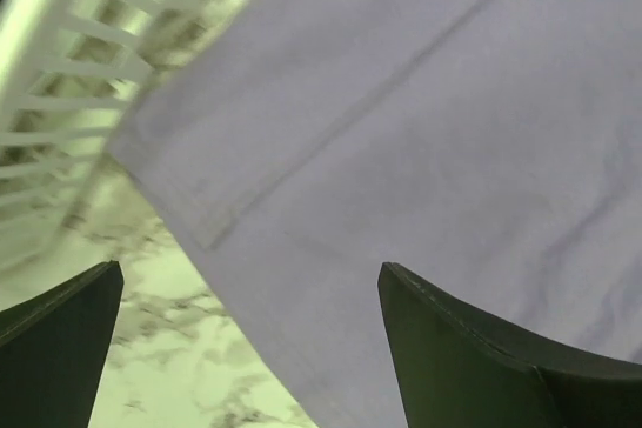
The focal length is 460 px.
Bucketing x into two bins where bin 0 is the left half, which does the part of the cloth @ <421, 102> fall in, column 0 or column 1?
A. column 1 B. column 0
A.

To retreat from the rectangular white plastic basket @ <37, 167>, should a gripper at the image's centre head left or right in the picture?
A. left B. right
B.

